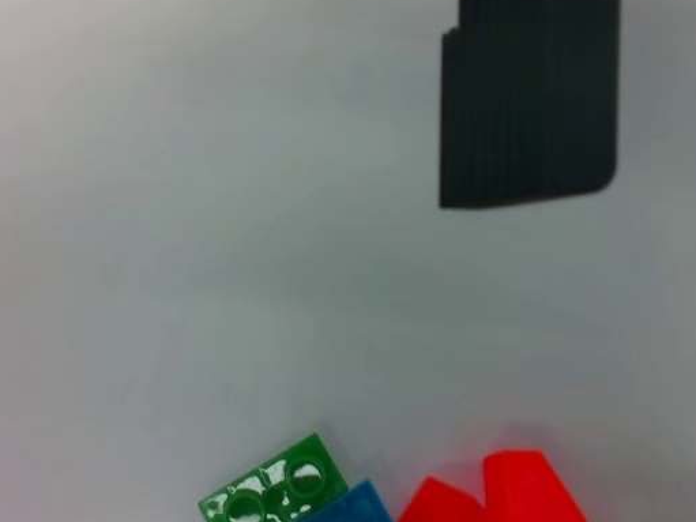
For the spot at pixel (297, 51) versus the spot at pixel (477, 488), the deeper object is the spot at pixel (297, 51).
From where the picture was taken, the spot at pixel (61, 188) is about 213 millimeters away.
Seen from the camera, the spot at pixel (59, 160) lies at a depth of 215 millimeters.
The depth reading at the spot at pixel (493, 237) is 222 millimeters.
